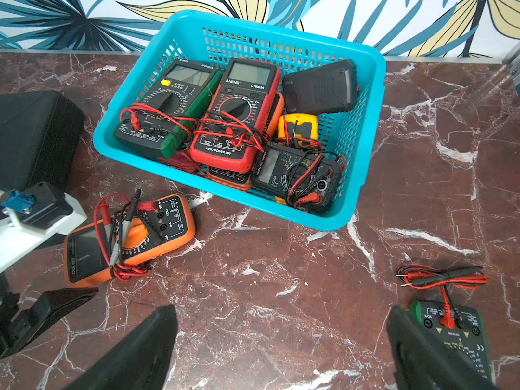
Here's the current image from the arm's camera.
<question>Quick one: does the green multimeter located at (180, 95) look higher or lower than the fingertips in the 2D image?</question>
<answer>Higher.</answer>
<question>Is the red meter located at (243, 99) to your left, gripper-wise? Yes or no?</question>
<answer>Yes.</answer>
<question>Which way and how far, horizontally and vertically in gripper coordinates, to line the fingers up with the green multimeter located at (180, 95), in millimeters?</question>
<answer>Left 145 mm, then up 63 mm.</answer>
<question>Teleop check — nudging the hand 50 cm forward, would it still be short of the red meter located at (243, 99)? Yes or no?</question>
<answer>No.</answer>
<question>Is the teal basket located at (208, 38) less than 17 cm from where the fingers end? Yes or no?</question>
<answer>No.</answer>
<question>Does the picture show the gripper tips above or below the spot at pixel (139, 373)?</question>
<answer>Above.</answer>
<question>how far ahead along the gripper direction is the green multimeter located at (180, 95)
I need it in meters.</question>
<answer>0.281 m.</answer>
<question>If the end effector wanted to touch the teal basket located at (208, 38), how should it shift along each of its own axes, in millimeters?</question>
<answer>Left 125 mm, then up 141 mm, then forward 390 mm.</answer>
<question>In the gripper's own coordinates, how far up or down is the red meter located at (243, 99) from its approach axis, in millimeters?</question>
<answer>Up 57 mm.</answer>
